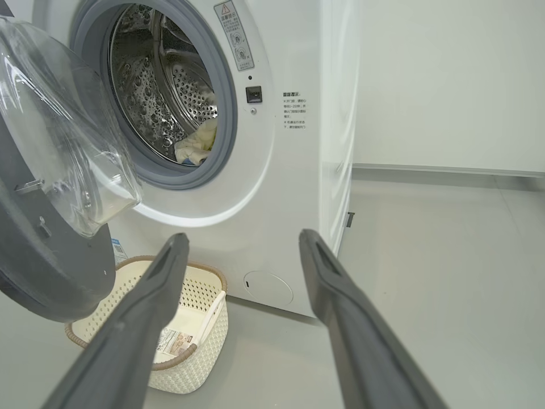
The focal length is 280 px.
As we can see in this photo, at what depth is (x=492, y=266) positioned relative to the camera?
70.6 cm

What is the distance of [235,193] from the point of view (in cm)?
48.6

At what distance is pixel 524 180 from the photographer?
0.998 metres

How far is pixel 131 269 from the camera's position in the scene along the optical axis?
601mm

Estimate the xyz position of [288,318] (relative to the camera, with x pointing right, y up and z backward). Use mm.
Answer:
(33, -247, -617)

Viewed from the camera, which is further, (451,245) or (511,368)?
(451,245)

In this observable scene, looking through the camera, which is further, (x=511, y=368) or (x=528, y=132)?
(x=528, y=132)

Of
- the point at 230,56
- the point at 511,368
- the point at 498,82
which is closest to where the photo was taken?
the point at 230,56

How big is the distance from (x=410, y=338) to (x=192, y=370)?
16.23 inches

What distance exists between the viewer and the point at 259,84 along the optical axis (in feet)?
1.206

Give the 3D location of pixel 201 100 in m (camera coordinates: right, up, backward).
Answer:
(-0.188, 0.274, -0.725)

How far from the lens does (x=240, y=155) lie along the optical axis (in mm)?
440

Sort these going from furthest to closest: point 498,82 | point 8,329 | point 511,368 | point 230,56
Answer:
point 498,82 > point 8,329 > point 511,368 > point 230,56

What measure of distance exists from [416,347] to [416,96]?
0.702 metres

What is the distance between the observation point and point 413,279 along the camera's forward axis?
689mm

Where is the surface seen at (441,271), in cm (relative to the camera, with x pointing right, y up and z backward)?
(39.9, -15.8, -70.2)

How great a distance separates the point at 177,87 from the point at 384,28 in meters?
0.599

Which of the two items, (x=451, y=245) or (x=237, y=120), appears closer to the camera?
(x=237, y=120)

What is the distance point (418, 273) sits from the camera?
0.703 metres

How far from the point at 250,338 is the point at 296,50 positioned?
0.529m

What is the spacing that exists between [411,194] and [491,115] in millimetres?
311

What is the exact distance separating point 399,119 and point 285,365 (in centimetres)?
79.4

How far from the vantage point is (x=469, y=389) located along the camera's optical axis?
1.590 feet
